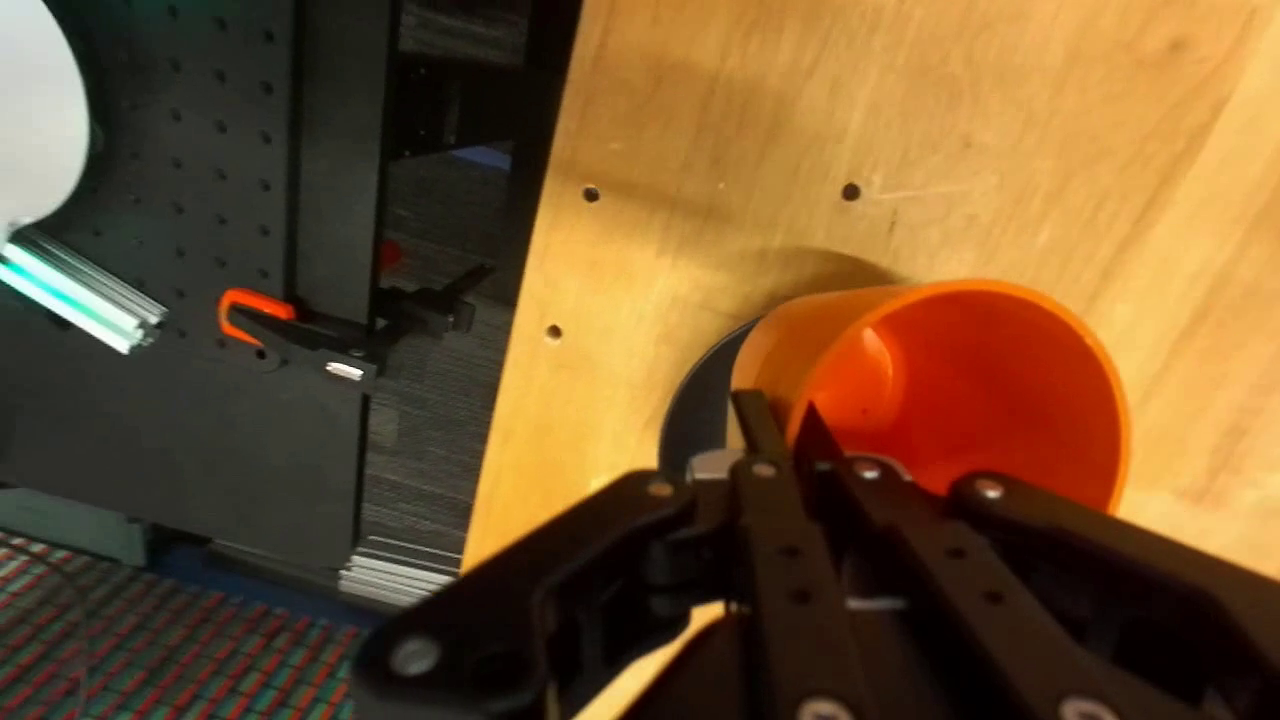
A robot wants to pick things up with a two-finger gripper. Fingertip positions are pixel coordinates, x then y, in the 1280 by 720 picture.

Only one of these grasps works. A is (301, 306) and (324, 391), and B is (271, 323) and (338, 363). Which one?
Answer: A

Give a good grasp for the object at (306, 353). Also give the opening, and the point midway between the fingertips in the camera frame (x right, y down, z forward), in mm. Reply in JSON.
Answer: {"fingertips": [[307, 376], [314, 317]], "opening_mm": 39, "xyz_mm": [-196, -10, 434]}

